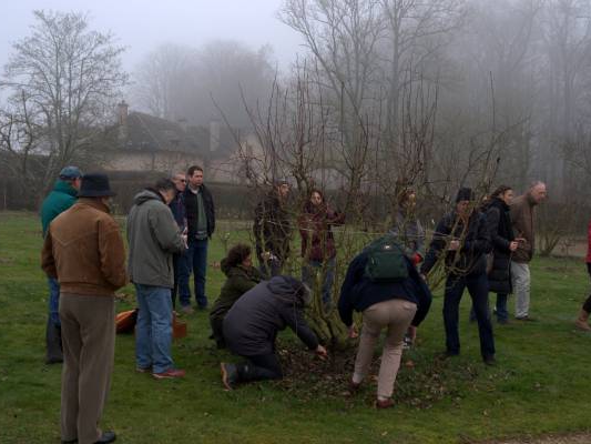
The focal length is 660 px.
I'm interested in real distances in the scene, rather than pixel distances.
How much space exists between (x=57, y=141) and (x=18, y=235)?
1423 centimetres

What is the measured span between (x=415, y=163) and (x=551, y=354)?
3192 mm

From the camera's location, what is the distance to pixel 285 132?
23.1ft

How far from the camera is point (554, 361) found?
24.1ft

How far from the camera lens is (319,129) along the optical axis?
251 inches

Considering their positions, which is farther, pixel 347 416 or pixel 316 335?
pixel 316 335

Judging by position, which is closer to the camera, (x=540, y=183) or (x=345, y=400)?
(x=345, y=400)

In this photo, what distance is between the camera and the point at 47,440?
465cm

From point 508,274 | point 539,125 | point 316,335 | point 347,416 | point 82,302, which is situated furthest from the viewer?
point 539,125

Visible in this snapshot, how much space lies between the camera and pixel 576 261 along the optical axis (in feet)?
62.9

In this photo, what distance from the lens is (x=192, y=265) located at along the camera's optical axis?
8929 mm

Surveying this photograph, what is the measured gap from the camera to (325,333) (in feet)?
21.8

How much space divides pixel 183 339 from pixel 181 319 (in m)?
1.01

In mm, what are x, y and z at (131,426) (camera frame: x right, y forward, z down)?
(-1238, 4943, 1543)

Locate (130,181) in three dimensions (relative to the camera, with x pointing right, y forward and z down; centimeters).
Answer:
(-750, 2974, -184)

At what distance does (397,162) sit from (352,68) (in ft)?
107

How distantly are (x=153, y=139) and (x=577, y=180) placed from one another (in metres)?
30.3

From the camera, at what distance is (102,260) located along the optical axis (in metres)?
4.37

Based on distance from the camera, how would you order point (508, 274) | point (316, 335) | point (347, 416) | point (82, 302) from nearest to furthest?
point (82, 302) → point (347, 416) → point (316, 335) → point (508, 274)

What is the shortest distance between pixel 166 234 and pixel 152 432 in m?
1.77

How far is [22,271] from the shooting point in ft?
38.3

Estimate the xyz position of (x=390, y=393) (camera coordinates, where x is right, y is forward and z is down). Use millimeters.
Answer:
(805, 5557, 1446)

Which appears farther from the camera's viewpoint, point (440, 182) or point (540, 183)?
point (540, 183)
